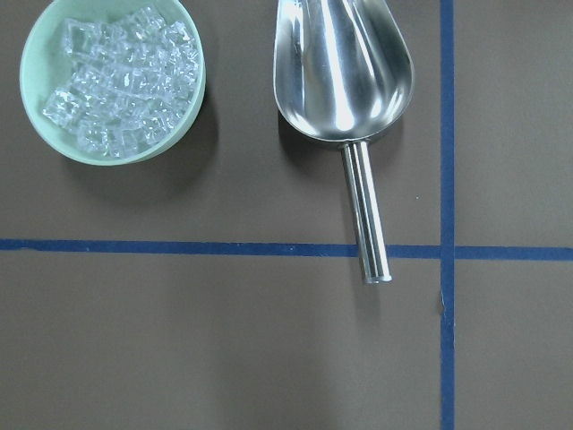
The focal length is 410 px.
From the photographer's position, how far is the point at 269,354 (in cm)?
32.3

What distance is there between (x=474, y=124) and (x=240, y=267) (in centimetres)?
21.2

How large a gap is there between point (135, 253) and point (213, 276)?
68 millimetres

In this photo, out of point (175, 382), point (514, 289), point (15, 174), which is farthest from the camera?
point (15, 174)

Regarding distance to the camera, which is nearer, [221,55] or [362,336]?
[362,336]

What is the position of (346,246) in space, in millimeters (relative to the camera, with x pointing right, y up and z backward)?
(45, -26, -321)

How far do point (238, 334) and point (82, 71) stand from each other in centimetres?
23.7

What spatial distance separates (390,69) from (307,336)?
0.20 m

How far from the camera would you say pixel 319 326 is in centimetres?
32.0

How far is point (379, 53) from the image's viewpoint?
0.945 ft

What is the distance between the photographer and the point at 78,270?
1.124 ft

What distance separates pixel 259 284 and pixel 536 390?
0.22 meters

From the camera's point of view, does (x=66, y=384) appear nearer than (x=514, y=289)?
No

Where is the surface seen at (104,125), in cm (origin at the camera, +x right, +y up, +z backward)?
(-13.8, 6.6, -31.2)

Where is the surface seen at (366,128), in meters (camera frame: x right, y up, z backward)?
(0.054, 0.058, -0.282)

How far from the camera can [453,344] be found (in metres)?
0.31

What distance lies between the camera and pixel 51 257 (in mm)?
346

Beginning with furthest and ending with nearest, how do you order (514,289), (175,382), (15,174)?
(15,174), (175,382), (514,289)

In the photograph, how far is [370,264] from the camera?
26.5 centimetres

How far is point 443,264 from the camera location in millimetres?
313

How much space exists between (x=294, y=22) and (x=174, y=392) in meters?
0.30

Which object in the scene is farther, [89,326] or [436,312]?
[89,326]

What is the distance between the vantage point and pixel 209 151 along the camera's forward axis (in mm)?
336
